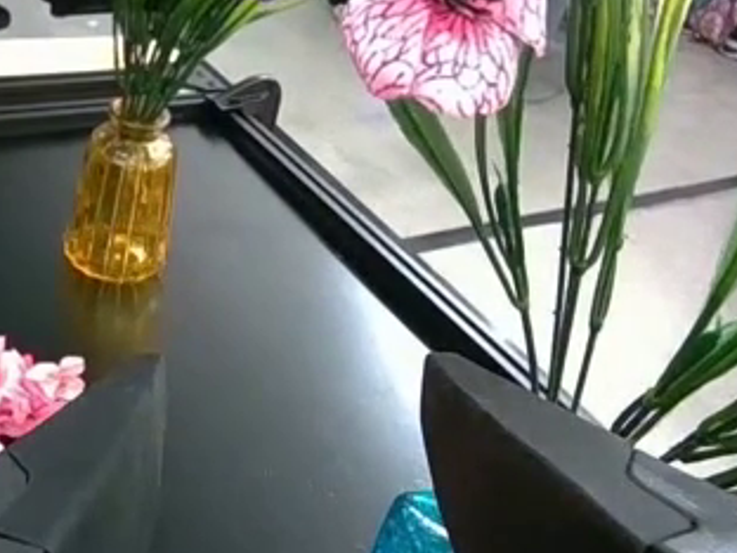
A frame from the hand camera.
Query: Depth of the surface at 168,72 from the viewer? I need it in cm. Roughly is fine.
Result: Approx. 39 cm
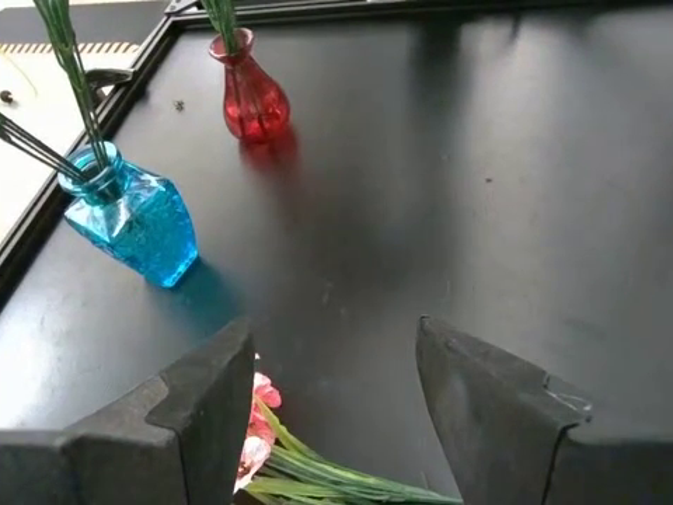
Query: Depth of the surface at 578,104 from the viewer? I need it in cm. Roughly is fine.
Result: Approx. 43 cm
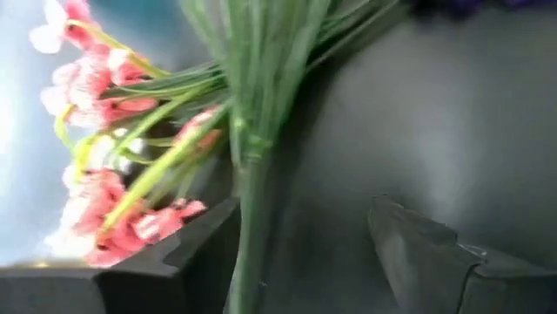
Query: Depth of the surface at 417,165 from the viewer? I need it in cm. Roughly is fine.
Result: Approx. 13 cm
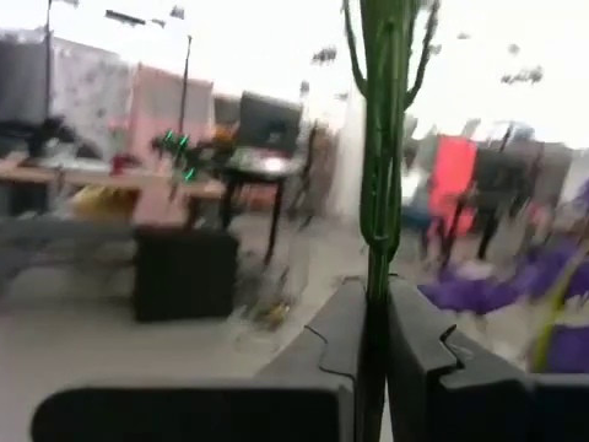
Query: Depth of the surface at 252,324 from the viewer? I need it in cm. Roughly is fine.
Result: Approx. 265 cm
